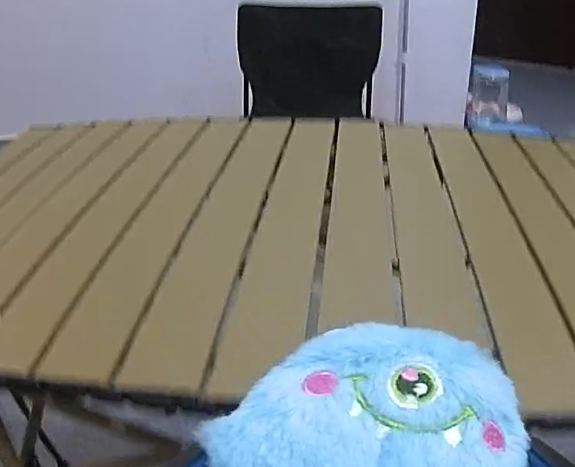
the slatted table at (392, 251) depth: 0.477 m
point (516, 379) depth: 0.329 m
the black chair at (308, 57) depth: 1.454 m
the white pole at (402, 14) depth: 1.821 m
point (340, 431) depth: 0.116 m
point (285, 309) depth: 0.406 m
